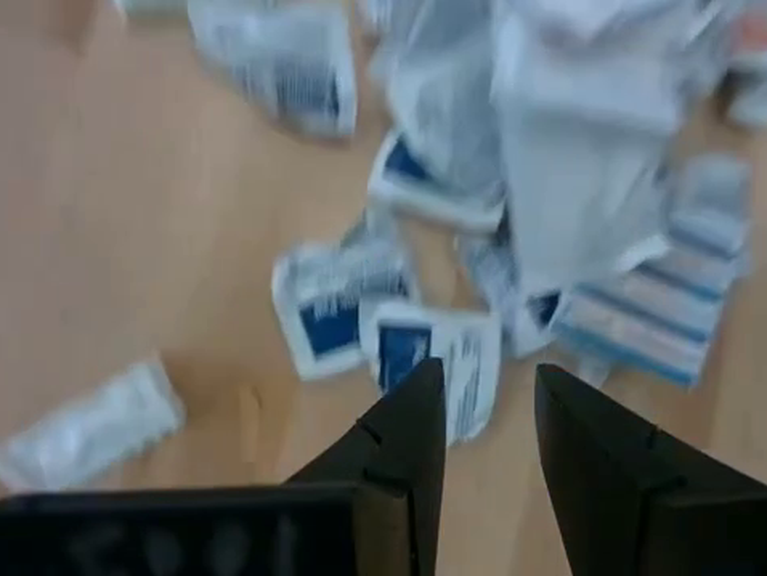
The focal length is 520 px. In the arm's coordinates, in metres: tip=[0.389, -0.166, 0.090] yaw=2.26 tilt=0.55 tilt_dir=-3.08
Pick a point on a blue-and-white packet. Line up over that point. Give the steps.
Blue-and-white packet: at (472, 356)
Spot straight below the gripper: (405, 367)
Gap right in the picture ~ 0.022 m
Gap up in the picture ~ 0.004 m
Picture right, in the arm's axes = (cos(yaw), sin(yaw)) = (cos(2.26), sin(2.26)) = (-0.636, 0.772)
Picture up, in the arm's axes = (-sin(yaw), cos(yaw)) = (-0.772, -0.636)
Move = gap right * picture right + gap up * picture up = 0.022 * (-0.636, 0.772) + 0.004 * (-0.772, -0.636) = (-0.017, 0.014) m
New position = tip + move = (0.389, -0.166) + (-0.017, 0.014) = (0.372, -0.152) m
Length of the move = sqrt((-0.017)**2 + 0.014**2) = 0.022 m
Lined up to begin with (within 0.02 m)? 0.022 >= 0.02, so no
